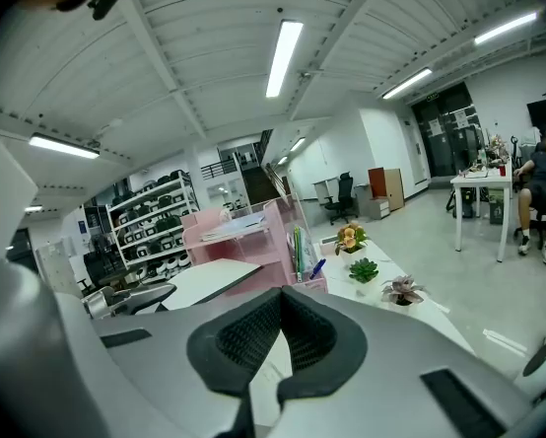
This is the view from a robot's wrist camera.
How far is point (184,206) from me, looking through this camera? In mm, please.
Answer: Its depth is about 2824 mm.
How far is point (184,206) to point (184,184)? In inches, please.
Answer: That's roughly 17.3 in.
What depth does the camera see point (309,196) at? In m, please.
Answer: That's 5.269 m.
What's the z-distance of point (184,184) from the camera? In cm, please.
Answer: I'd say 273.6 cm.
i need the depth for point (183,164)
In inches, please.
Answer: About 140.1 in.
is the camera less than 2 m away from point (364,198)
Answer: No
